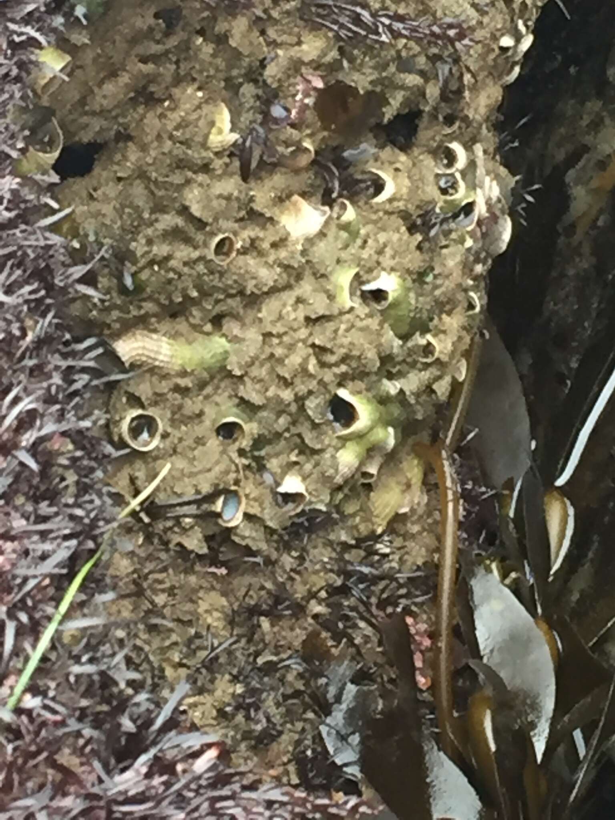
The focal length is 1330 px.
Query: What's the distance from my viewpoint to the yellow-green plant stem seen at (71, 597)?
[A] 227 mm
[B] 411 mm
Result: B
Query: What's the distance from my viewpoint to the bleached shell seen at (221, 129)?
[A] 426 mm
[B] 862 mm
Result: A
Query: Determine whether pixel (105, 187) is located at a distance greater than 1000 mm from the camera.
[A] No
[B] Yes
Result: A
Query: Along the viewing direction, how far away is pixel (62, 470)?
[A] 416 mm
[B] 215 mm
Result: A
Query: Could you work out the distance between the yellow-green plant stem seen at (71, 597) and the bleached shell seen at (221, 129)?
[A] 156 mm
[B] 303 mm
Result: A
